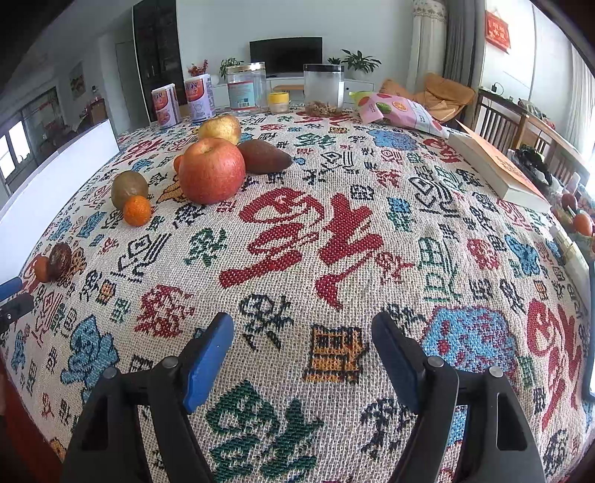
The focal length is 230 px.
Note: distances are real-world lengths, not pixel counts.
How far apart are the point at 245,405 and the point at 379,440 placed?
0.236 ft

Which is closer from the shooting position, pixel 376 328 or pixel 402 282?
pixel 376 328

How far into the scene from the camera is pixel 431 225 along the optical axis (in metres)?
0.184

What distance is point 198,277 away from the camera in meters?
0.154

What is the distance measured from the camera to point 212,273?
6.15 inches

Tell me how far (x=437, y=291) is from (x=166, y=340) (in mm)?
187

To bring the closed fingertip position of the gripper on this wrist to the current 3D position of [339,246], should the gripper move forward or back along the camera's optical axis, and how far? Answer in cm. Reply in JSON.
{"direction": "forward", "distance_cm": 4.2}

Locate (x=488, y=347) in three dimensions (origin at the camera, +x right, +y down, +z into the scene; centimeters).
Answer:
(12.7, 6.2, 10.7)

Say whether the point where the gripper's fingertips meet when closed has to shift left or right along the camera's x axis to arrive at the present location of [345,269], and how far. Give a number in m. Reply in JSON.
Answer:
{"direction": "right", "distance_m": 0.030}

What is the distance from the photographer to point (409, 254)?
0.162 meters

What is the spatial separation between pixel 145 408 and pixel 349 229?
7.74 inches

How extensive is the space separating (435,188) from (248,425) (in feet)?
0.874

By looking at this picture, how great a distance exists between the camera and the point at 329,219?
190mm

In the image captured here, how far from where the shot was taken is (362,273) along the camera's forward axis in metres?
0.153

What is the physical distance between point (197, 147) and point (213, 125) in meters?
0.111

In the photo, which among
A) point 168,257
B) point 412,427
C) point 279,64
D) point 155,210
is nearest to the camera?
point 412,427

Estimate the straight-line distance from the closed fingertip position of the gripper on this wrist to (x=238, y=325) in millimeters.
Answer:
39

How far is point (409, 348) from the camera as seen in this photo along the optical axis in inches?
2.99

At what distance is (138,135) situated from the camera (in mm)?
473

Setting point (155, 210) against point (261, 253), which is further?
point (155, 210)

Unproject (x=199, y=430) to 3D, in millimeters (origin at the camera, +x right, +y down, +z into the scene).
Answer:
(-54, 93, 86)

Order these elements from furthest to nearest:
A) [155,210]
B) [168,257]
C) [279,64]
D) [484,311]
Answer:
[279,64] > [155,210] > [168,257] > [484,311]

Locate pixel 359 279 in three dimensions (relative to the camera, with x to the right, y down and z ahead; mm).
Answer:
(39, 16, 149)

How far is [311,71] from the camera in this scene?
0.347 meters

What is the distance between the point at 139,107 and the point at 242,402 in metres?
4.766

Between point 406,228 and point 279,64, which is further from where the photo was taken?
point 279,64

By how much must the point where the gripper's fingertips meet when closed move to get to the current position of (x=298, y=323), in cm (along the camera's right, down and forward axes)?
(-0.3, 0.3, 0.2)
